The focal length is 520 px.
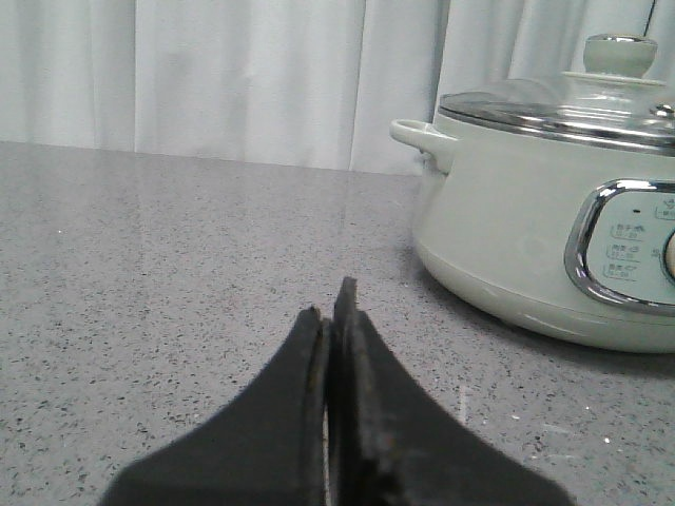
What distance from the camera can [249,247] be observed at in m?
0.45

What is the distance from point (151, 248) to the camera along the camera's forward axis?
43.0 centimetres

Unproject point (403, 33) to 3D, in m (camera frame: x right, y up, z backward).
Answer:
(0.090, 0.274, -0.724)

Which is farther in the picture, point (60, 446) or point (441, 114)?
point (441, 114)

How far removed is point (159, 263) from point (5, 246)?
123 mm

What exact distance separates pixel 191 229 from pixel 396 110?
0.40m

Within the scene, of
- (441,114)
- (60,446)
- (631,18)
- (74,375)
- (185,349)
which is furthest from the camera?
(631,18)

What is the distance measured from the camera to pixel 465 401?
27.2 centimetres

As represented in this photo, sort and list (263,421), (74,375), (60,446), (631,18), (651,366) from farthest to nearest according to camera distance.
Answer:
(631,18) → (651,366) → (74,375) → (60,446) → (263,421)

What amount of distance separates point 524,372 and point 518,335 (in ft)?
0.14

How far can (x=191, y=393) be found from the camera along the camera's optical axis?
258mm

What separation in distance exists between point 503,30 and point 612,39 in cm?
41.6

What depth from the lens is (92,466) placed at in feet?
0.69

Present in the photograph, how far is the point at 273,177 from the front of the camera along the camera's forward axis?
27.69 inches

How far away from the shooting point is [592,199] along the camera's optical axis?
285mm

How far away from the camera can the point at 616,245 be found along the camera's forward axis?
283mm

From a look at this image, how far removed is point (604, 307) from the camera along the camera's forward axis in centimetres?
29.8

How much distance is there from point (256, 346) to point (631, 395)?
21.3 centimetres

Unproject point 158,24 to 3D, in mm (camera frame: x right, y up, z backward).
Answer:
(-241, 275, -699)

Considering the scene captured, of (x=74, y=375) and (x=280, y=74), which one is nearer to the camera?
(x=74, y=375)

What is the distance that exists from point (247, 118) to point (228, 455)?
73.4 centimetres

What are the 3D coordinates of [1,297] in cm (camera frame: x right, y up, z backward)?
(-21.4, -4.3, -33.2)
